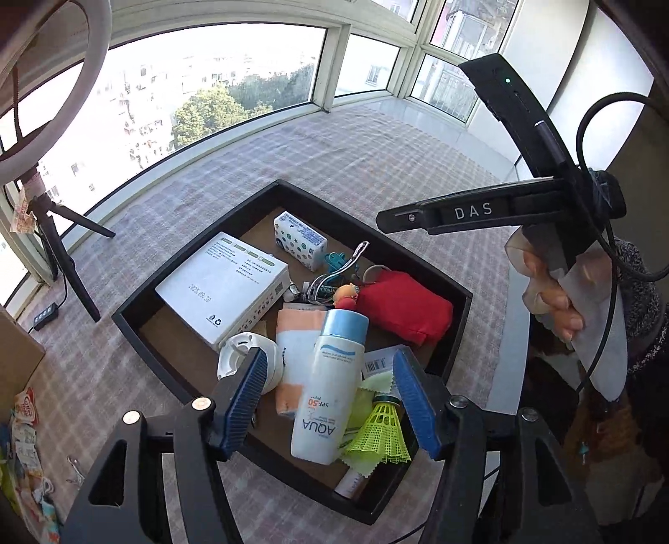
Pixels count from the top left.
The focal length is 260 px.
The point at (474, 174) lies at roughly 70.3 centimeters from the camera.
The camera sees the point at (289, 495) at a depth of 19.8 centimeters.
Measured from the camera, the point at (265, 141) is 54.2 centimeters away.
